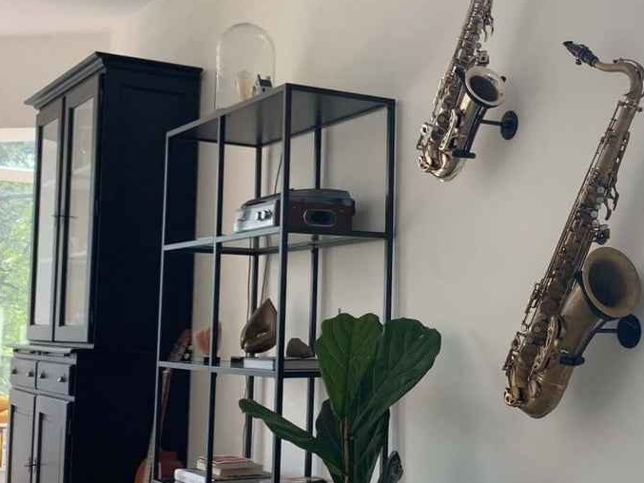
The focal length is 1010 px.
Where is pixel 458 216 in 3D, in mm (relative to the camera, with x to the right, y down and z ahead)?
(397, -73, 2880)

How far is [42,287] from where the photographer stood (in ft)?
16.9

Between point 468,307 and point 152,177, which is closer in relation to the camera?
point 468,307

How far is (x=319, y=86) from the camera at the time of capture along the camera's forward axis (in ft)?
12.4

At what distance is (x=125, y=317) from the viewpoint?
456 centimetres

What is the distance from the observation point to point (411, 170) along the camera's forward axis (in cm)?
314

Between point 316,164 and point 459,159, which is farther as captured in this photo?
point 316,164

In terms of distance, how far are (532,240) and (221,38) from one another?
197 centimetres

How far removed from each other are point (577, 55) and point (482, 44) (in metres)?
0.58

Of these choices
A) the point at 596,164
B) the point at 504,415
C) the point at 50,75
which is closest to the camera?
the point at 596,164

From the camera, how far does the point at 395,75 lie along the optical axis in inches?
129

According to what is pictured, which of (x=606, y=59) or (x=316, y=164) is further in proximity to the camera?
(x=316, y=164)

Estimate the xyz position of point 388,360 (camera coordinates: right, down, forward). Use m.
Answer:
(0.18, 0.32, 2.70)

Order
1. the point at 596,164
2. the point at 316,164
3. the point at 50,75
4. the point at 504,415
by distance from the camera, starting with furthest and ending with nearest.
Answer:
the point at 50,75
the point at 316,164
the point at 504,415
the point at 596,164

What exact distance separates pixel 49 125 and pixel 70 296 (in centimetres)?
100

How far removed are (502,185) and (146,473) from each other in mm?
2456

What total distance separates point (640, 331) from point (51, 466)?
315 centimetres

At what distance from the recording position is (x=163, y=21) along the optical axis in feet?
17.4

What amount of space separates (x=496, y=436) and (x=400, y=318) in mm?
498

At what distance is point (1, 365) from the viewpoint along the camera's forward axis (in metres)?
7.50

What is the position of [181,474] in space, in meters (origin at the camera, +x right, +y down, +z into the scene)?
(-0.49, 0.83, 3.65)

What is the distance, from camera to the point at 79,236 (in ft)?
15.5

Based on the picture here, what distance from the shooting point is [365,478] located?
2764 millimetres
